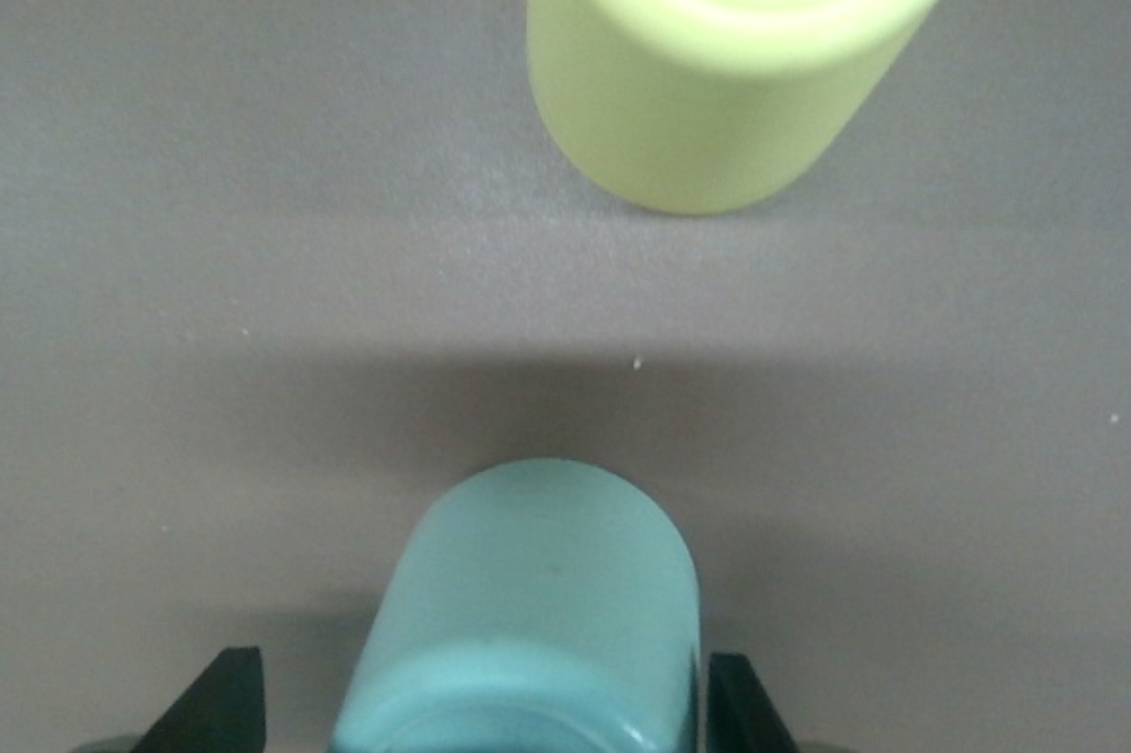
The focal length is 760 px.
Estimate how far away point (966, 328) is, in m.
0.173
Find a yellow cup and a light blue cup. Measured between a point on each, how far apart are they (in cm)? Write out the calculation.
Yellow cup: pixel (704, 57), depth: about 9.6 cm
Light blue cup: pixel (513, 726), depth: about 10.3 cm
Difference across the image: about 9.2 cm
Depth difference = 10.3 - 9.6 = 0.7 cm
Distance = sqrt(difference across the image^2 + depth difference^2) = sqrt(9.2^2 + 0.7^2) = 9.2 cm
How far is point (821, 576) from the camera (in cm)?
18.3
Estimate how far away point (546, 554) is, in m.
0.134
